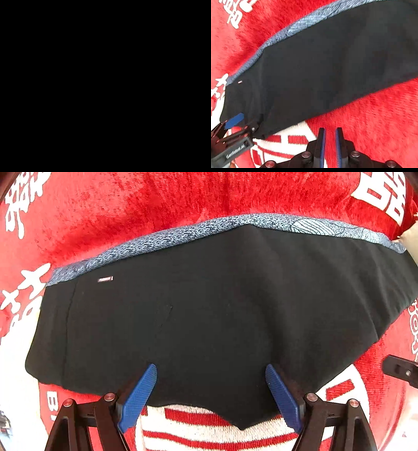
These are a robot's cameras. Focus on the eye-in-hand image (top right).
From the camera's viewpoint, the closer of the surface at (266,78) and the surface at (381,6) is the surface at (381,6).
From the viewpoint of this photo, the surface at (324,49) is 7.3 inches away.
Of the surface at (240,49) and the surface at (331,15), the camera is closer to the surface at (331,15).
